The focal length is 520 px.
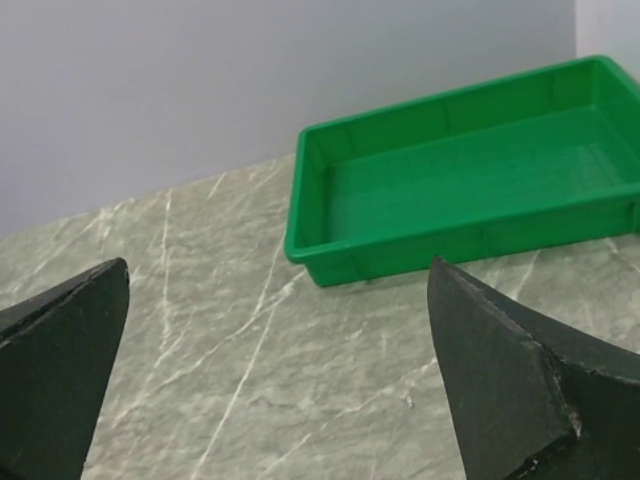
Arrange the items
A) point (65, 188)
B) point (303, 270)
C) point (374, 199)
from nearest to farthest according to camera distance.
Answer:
point (303, 270) < point (374, 199) < point (65, 188)

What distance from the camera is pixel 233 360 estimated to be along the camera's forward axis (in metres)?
0.509

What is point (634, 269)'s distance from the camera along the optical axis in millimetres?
454

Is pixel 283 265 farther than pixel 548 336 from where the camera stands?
Yes

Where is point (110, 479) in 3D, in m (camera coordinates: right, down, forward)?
(-0.182, 0.207, 0.450)

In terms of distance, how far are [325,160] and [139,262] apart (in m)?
0.280

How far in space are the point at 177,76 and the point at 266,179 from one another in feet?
0.607

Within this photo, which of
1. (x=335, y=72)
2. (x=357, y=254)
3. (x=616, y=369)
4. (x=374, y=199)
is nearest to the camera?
(x=616, y=369)

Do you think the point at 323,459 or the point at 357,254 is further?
the point at 357,254

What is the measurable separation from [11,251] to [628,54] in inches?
34.70

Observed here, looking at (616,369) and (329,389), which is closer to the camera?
(616,369)

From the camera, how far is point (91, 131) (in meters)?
0.735

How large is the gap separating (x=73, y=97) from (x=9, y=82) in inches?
3.41

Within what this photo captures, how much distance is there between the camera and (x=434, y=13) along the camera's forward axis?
64.1 centimetres

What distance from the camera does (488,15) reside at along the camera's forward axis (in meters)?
0.643

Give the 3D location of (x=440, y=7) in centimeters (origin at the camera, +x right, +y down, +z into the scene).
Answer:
(15.0, -28.8, 63.5)

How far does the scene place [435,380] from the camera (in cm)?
43.3

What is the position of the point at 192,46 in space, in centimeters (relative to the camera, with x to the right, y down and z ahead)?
(-16.7, -25.2, 65.9)

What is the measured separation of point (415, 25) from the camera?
649mm

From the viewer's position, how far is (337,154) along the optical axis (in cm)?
68.7

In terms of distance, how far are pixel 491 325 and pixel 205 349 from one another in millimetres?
460

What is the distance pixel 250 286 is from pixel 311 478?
0.229 metres

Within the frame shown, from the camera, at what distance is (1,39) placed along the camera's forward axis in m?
0.644
